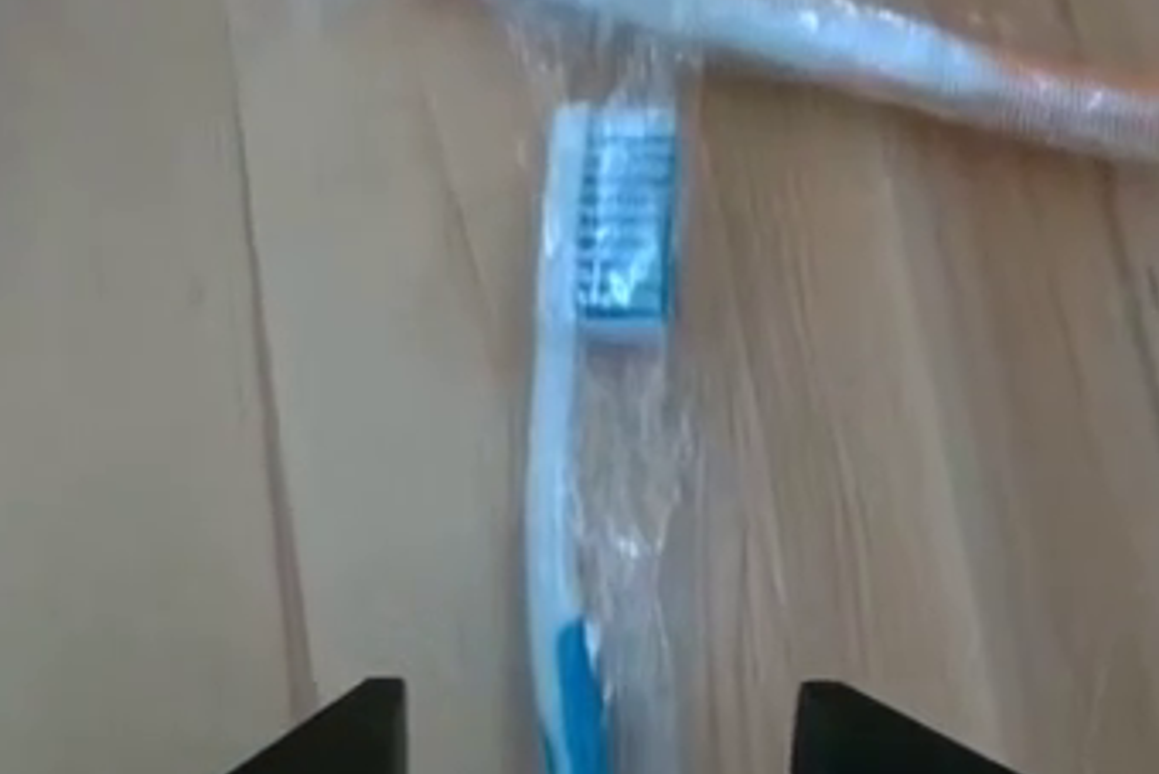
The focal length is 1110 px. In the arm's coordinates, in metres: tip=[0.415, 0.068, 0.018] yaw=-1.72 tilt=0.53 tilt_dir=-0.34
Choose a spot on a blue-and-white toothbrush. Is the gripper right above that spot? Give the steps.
Blue-and-white toothbrush: at (557, 560)
Going straight down, the gripper lands at: (560, 722)
Error right in the image ≈ 0.000 m
Error up in the image ≈ 0.020 m
Image right, in the arm's axes = (cos(yaw), sin(yaw)) = (cos(-1.72), sin(-1.72)) = (-0.149, -0.989)
Image up, in the arm's axes = (-sin(yaw), cos(yaw)) = (0.989, -0.149)
Move = error right · image right + error up · image up = 0.000 · (-0.149, -0.989) + 0.020 · (0.989, -0.149) = (0.020, -0.003) m
Target = tip + move = (0.415, 0.068) + (0.020, -0.003) = (0.435, 0.065) m
Distance to move = √(0.020² + (-0.003)²) = 0.02022 m
Lined up (within 0.02 m)? 0.02022 ≥ 0.02, so no
